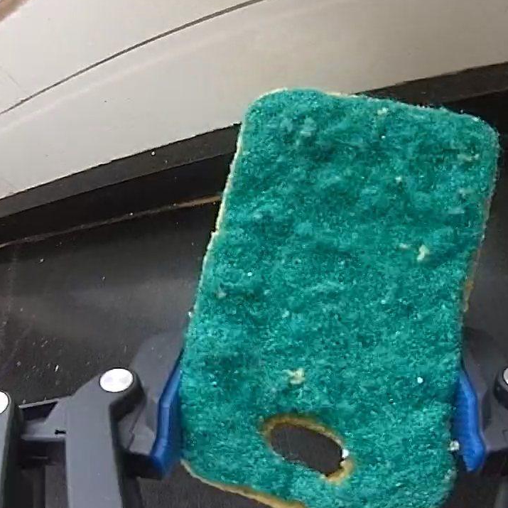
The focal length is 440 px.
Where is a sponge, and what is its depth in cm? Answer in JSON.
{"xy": [325, 320], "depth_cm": 8.8}
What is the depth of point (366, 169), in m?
0.10
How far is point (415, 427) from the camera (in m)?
0.08
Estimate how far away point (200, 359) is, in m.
0.09
